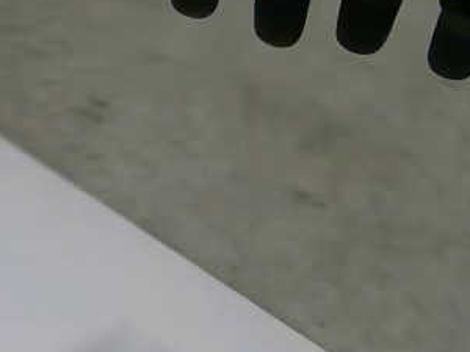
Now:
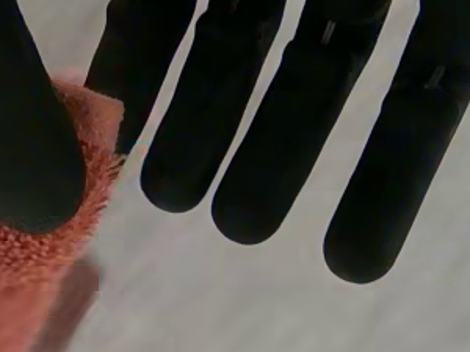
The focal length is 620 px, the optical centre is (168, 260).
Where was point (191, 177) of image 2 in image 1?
moved
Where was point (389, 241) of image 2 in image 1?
on the gripper
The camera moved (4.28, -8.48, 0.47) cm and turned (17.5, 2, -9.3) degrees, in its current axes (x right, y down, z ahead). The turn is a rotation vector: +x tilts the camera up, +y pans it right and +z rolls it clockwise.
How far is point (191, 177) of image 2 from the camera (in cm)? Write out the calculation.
In image 1: it moved, so can't triangulate
Depth ≈ 13.4 cm
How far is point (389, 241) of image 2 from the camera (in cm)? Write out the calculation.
In image 1: it moves with the camera, so can't triangulate
Depth ≈ 11.9 cm
